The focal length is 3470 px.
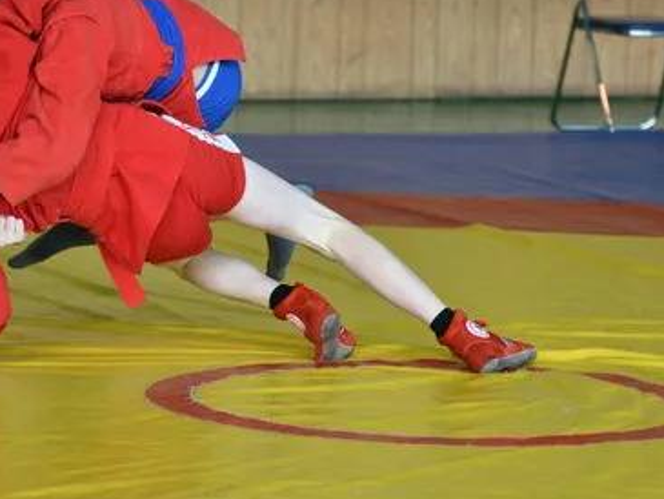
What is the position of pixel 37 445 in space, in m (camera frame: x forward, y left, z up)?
(4.89, 0.42, -0.28)

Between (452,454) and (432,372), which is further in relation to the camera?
(432,372)

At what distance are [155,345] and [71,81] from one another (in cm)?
70

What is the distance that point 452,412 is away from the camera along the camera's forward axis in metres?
5.37

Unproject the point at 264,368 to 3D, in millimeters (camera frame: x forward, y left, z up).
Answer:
(5929, 115, -204)

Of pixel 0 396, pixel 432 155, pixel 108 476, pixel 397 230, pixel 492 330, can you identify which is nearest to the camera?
pixel 108 476

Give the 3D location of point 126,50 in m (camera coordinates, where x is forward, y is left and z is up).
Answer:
(6.13, 0.36, 0.35)

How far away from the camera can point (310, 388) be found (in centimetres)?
565

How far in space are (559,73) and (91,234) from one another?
33.8 feet

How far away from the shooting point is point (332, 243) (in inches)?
242

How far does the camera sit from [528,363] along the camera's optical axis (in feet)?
19.6

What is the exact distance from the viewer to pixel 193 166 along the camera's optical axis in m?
6.07

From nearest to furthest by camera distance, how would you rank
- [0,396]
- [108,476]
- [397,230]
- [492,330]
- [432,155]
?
[108,476], [0,396], [492,330], [397,230], [432,155]

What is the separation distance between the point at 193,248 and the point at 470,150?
21.4ft

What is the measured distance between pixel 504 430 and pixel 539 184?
589 cm

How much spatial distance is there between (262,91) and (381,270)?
10161mm

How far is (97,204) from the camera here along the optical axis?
19.5ft

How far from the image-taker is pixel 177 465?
469 centimetres

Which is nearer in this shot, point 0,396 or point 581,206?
point 0,396

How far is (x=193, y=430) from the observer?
16.6 ft

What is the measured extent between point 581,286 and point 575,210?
235 cm

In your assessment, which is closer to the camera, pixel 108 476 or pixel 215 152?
pixel 108 476

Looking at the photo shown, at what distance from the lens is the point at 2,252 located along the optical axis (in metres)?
8.43
